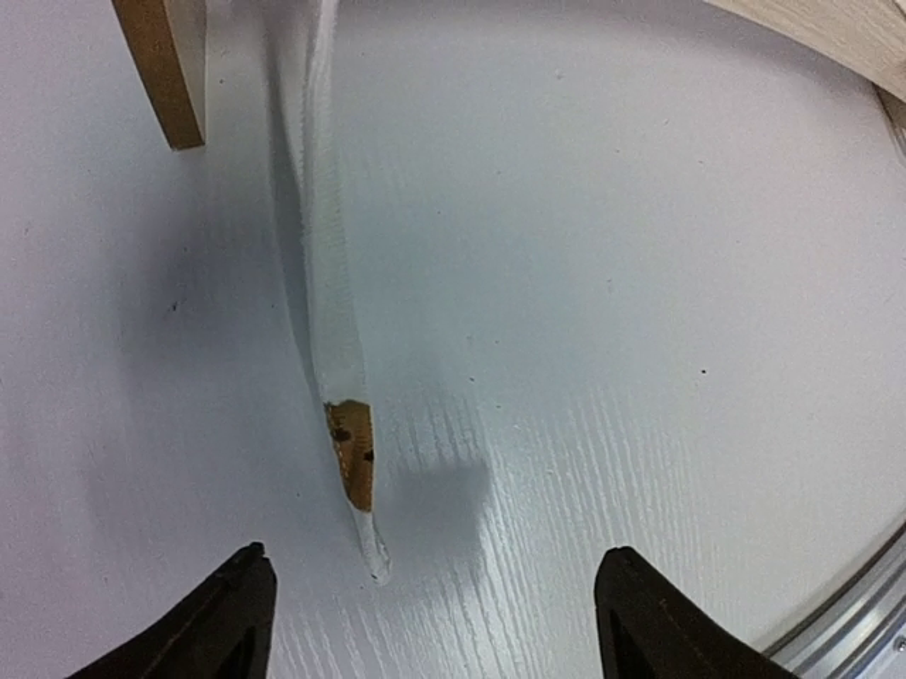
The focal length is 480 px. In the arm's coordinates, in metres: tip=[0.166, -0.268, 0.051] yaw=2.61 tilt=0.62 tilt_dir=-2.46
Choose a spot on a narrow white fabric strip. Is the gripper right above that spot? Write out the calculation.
Narrow white fabric strip: pixel (329, 283)
Spot straight below the gripper: (399, 521)
Error right in the image ≈ -0.022 m
Error up in the image ≈ 0.075 m
Image right, in the arm's axes = (cos(yaw), sin(yaw)) = (cos(2.61), sin(2.61)) = (-0.862, 0.507)
Image up, in the arm's axes = (-sin(yaw), cos(yaw)) = (-0.507, -0.862)
Move = error right × image right + error up × image up = -0.022 × (-0.862, 0.507) + 0.075 × (-0.507, -0.862) = (-0.019, -0.076) m
New position = tip + move = (0.166, -0.268) + (-0.019, -0.076) = (0.147, -0.344) m
Distance to move = √((-0.019)² + (-0.076)²) = 0.078 m
Lined up (within 0.02 m)? 0.078 ≥ 0.02, so no
